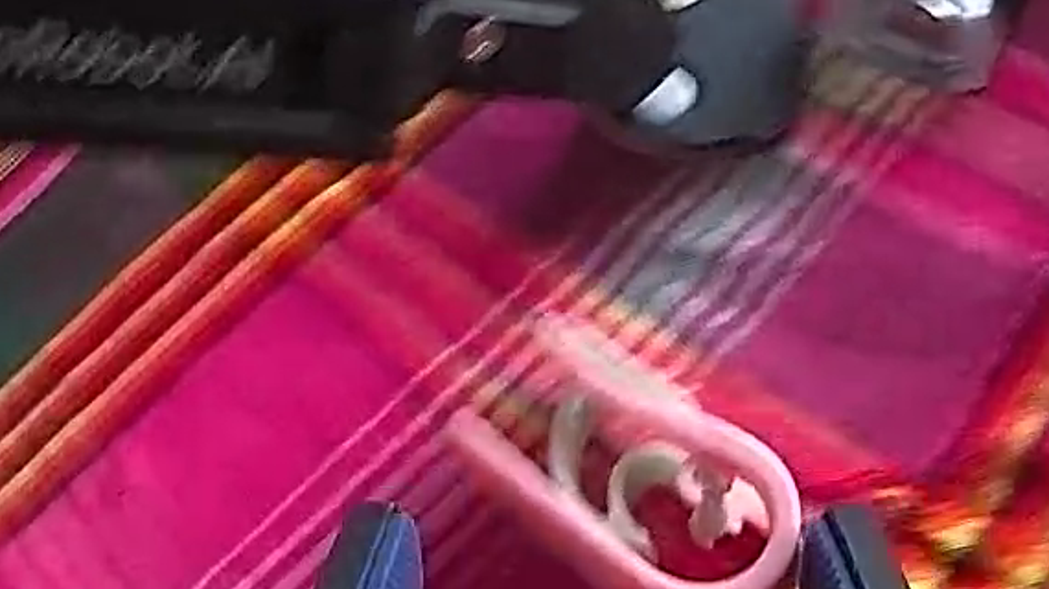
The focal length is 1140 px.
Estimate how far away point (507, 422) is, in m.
0.15
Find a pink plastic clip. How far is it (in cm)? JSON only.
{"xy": [724, 475], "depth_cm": 13.2}
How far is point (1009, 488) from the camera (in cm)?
13.5
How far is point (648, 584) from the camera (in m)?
0.13
